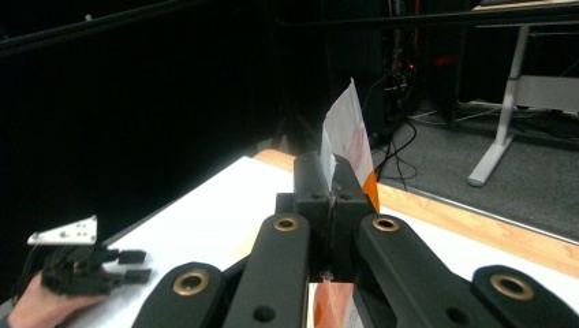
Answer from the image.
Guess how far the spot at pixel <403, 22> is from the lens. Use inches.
40.4 inches.

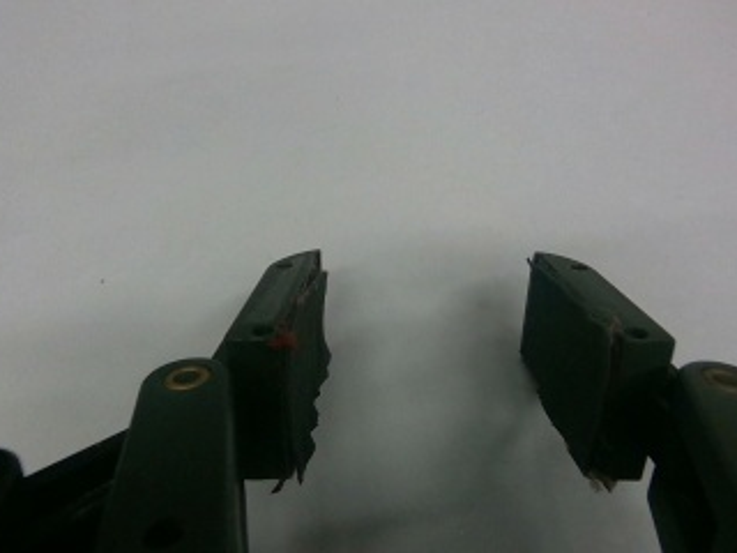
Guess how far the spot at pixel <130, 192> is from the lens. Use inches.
5.4 inches.

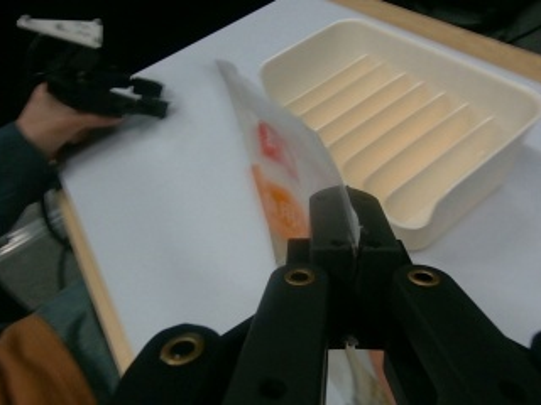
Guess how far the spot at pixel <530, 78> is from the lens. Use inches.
16.5 inches.

